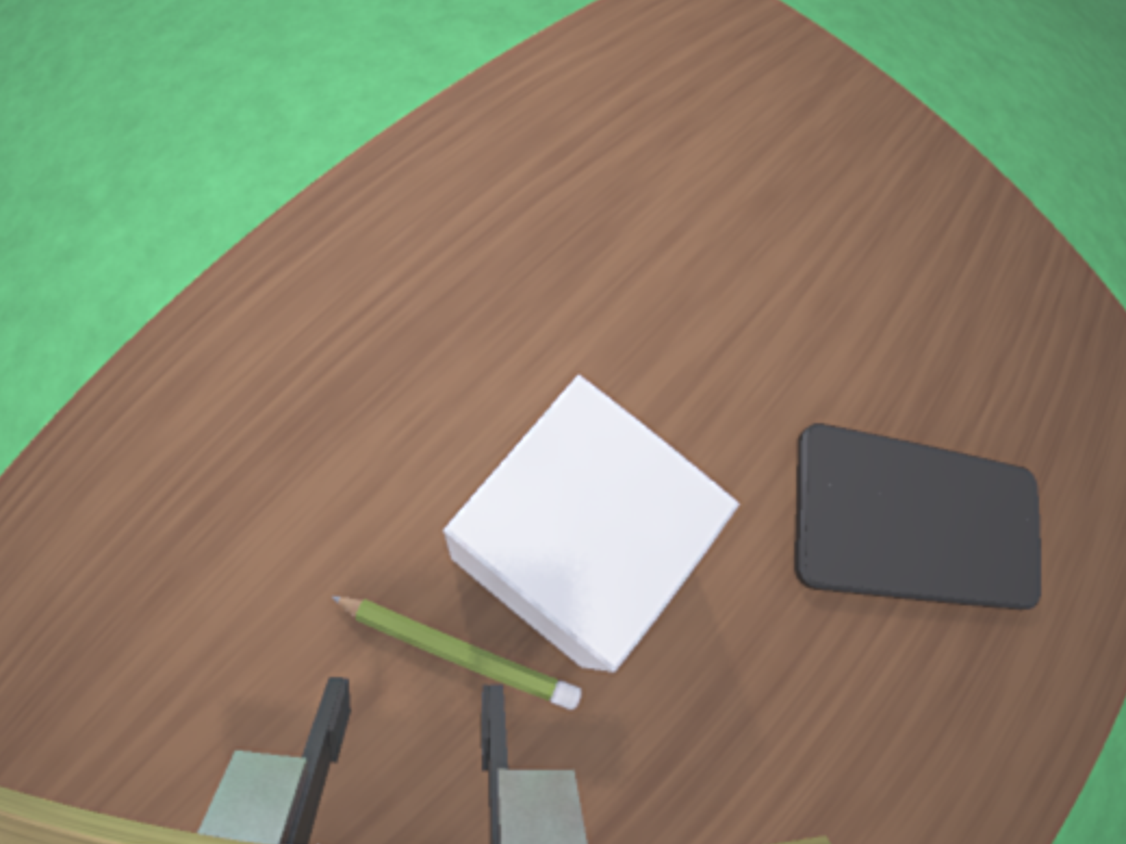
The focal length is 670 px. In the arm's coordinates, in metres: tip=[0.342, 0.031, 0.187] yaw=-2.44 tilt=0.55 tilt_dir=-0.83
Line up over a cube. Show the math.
Cube: pixel (589, 528)
Spot straight below the gripper: (441, 678)
Error right in the image ≈ 0.044 m
Error up in the image ≈ 0.046 m
Image right, in the arm's axes = (cos(yaw), sin(yaw)) = (cos(-2.44), sin(-2.44)) = (-0.764, -0.645)
Image up, in the arm's axes = (-sin(yaw), cos(yaw)) = (0.645, -0.764)
Move = error right × image right + error up × image up = 0.044 × (-0.764, -0.645) + 0.046 × (0.645, -0.764) = (-0.004, -0.064) m
Goal = tip + move = (0.342, 0.031) + (-0.004, -0.064) = (0.338, -0.033) m
Distance to move = √((-0.004)² + (-0.064)²) = 0.064 m
Lined up to begin with (within 0.02 m)? 0.064 ≥ 0.02, so no
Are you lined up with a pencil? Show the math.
Pencil: pixel (463, 651)
Spot straight below the gripper: (441, 678)
Error right in the image ≈ 0.008 m
Error up in the image ≈ 0.010 m
Image right, in the arm's axes = (cos(yaw), sin(yaw)) = (cos(-2.44), sin(-2.44)) = (-0.764, -0.645)
Image up, in the arm's axes = (-sin(yaw), cos(yaw)) = (0.645, -0.764)
Move = error right × image right + error up × image up = 0.008 × (-0.764, -0.645) + 0.010 × (0.645, -0.764) = (0.000, -0.013) m
Goal = tip + move = (0.342, 0.031) + (0.000, -0.013) = (0.342, 0.018) m
Distance to move = √(0.000² + (-0.013)²) = 0.013 m
Lined up (within 0.02 m)? 0.013 < 0.02, so yes
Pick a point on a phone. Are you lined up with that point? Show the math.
Phone: pixel (914, 521)
Spot straight below the gripper: (441, 678)
Error right in the image ≈ 0.198 m
Error up in the image ≈ 0.061 m
Image right, in the arm's axes = (cos(yaw), sin(yaw)) = (cos(-2.44), sin(-2.44)) = (-0.764, -0.645)
Image up, in the arm's axes = (-sin(yaw), cos(yaw)) = (0.645, -0.764)
Move = error right × image right + error up × image up = 0.198 × (-0.764, -0.645) + 0.061 × (0.645, -0.764) = (-0.112, -0.174) m
Goal = tip + move = (0.342, 0.031) + (-0.112, -0.174) = (0.230, -0.143) m
Distance to move = √((-0.112)² + (-0.174)²) = 0.207 m
Lined up (within 0.02 m)? 0.207 ≥ 0.02, so no
